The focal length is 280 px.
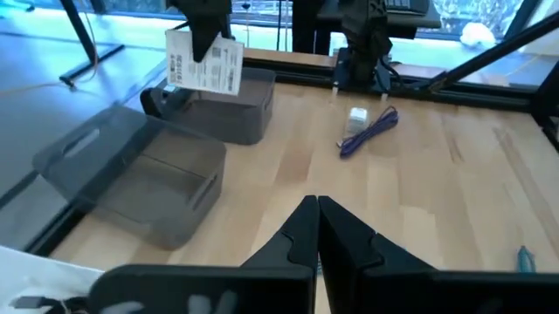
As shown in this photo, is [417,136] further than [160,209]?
Yes

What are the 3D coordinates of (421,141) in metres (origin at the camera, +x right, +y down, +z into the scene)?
(0.253, -0.034, 0.511)

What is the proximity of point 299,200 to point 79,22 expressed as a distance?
10.194 feet

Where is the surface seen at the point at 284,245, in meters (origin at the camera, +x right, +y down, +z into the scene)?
(0.001, 0.020, 0.067)

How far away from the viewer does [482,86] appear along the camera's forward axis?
0.616 metres

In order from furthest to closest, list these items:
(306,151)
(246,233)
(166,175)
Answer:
(306,151) > (166,175) > (246,233)

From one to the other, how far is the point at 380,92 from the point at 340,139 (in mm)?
179

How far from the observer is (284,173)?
452 mm

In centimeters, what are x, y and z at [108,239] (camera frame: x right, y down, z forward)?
(-21.9, 10.0, 35.5)

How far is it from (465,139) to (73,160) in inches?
24.74

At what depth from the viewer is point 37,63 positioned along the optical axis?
265.5cm

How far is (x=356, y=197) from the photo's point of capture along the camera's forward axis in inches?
16.41

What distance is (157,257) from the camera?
13.42 inches

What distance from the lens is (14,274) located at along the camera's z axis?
27.7cm

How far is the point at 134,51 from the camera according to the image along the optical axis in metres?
2.895

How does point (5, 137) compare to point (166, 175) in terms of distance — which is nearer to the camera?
point (166, 175)

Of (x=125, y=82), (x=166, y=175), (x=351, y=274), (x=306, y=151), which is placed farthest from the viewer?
(x=125, y=82)

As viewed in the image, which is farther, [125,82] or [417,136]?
[125,82]

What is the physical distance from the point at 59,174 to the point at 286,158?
31.0 centimetres

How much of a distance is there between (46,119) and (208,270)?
2636 mm

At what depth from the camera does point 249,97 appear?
0.542 m

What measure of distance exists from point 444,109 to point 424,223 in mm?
316

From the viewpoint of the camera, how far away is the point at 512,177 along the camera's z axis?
0.449 m
